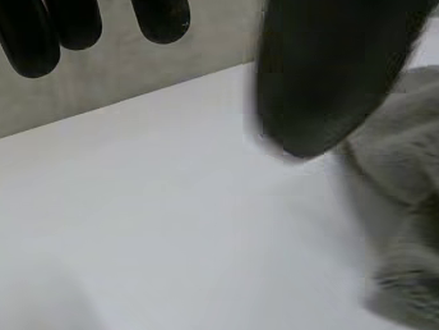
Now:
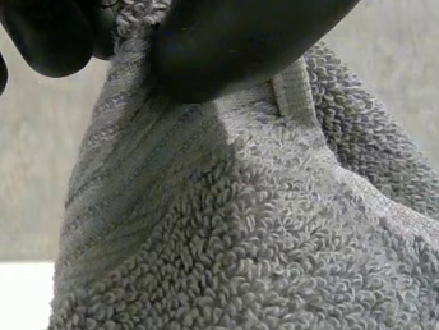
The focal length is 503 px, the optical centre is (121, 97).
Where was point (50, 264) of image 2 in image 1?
out of view
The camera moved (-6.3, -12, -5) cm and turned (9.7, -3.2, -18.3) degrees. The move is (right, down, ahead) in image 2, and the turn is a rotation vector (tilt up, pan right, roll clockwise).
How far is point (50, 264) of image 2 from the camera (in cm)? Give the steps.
In image 1: out of view, so can't triangulate
Estimated depth ~ 73.8 cm
